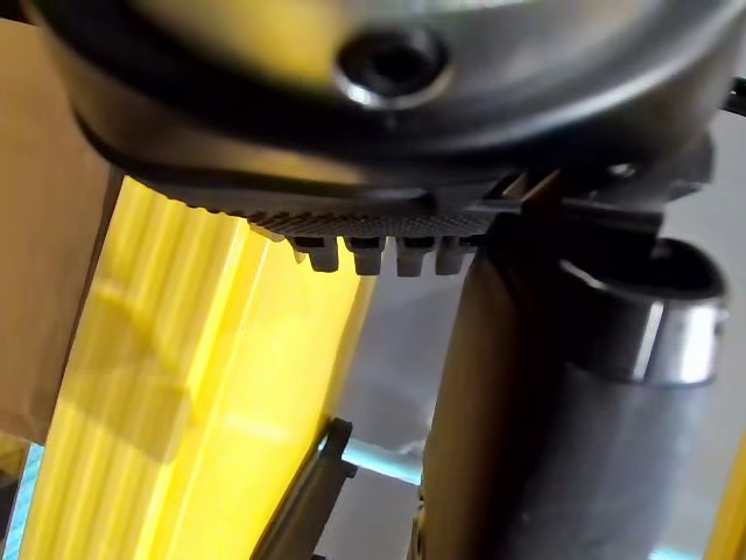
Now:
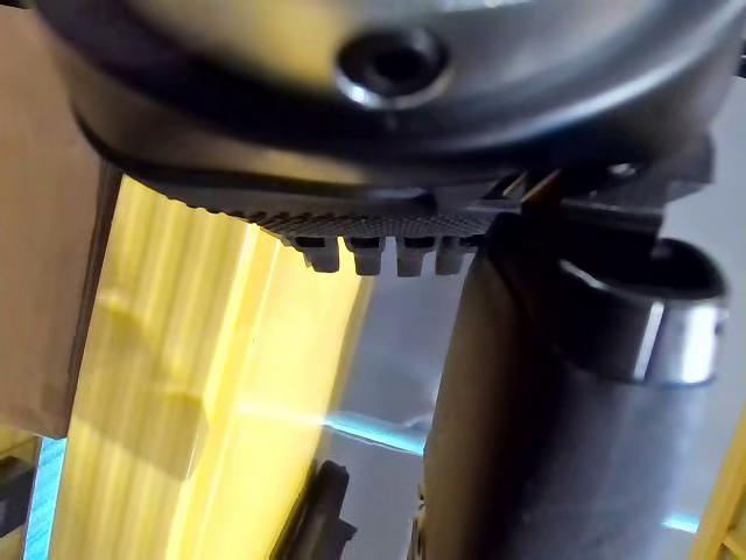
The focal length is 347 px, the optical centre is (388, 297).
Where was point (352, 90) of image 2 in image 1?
moved
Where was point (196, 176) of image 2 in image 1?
on the gripper
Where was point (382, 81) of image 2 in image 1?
on the gripper
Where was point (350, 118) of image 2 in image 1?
on the gripper
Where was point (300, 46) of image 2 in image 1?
moved
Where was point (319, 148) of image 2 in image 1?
on the gripper
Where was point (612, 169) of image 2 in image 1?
on the gripper
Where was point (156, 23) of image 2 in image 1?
on the gripper
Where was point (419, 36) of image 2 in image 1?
on the gripper
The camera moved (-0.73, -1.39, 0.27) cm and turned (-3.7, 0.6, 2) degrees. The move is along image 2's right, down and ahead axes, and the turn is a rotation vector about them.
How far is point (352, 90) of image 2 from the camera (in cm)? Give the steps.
Match in image 1: it moved, so can't triangulate
Estimated depth ≈ 4.2 cm
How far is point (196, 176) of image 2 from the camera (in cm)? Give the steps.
Match in image 1: it moves with the camera, so can't triangulate
Estimated depth ≈ 5.2 cm
